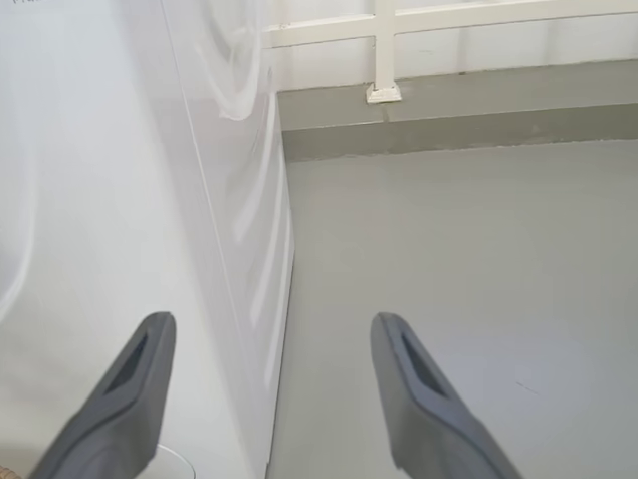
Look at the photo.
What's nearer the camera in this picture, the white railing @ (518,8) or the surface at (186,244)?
the surface at (186,244)
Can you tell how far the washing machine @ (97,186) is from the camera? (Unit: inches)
9.4 in
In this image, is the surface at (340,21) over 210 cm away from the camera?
no
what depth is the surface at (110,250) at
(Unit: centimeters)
26.3 cm
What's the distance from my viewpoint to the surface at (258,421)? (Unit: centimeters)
41.8 cm
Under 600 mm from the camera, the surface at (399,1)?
no
